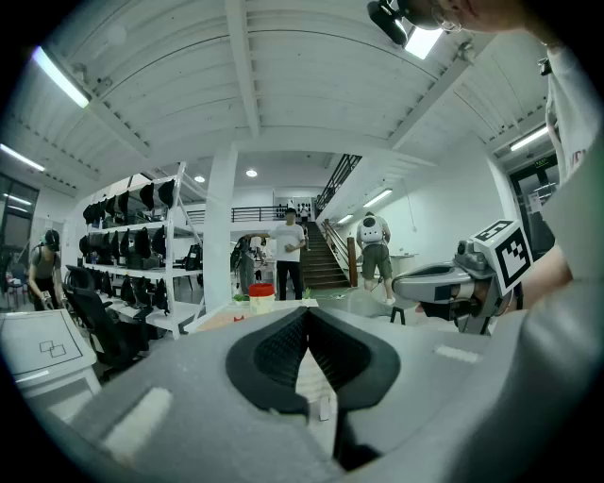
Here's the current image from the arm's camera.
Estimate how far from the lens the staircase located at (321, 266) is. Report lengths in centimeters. Close to 418.4 centimeters.
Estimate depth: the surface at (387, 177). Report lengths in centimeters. It's roughly 298.8 centimeters from the lens.
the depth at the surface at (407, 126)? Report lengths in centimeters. Looks like 136.9 centimeters.
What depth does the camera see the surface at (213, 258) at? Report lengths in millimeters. 1330 millimeters, roughly.
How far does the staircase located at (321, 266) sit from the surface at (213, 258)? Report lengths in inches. Roughly 128.6 inches in a straight line.
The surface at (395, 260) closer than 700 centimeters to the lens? yes
